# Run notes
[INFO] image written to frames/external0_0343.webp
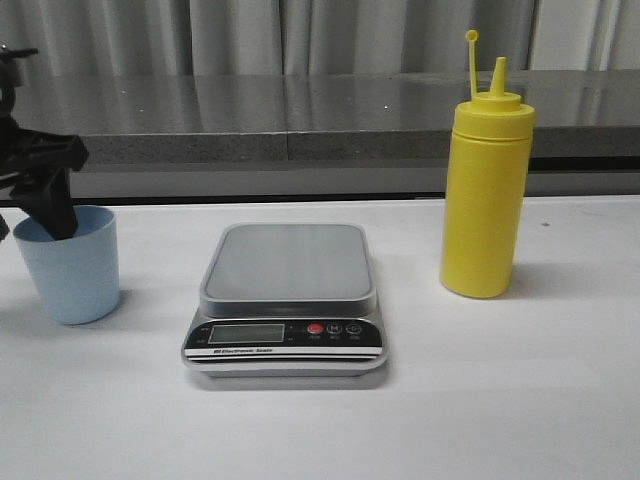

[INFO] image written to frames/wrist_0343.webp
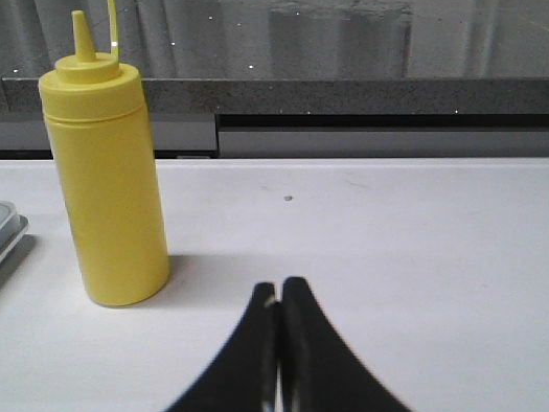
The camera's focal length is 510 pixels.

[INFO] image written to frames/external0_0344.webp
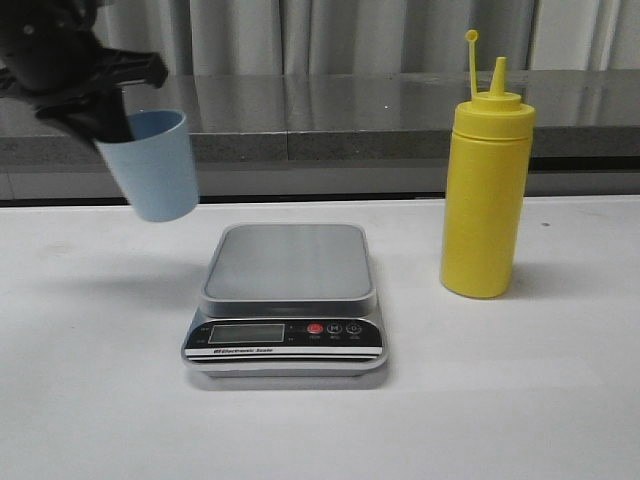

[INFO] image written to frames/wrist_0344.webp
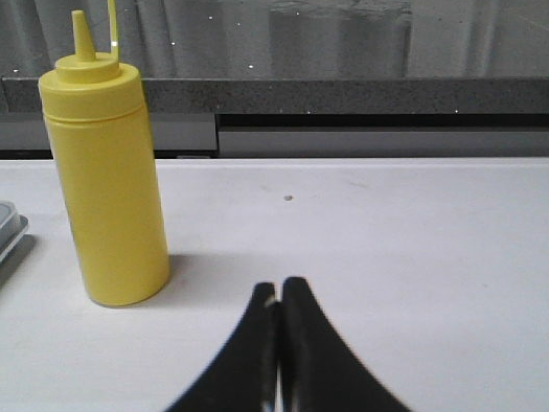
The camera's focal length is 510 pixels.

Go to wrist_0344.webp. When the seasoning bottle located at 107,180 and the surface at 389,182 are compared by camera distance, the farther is the surface at 389,182.
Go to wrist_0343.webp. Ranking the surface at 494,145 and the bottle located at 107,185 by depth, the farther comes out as the surface at 494,145.
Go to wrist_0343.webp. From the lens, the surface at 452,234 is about 45 cm away.
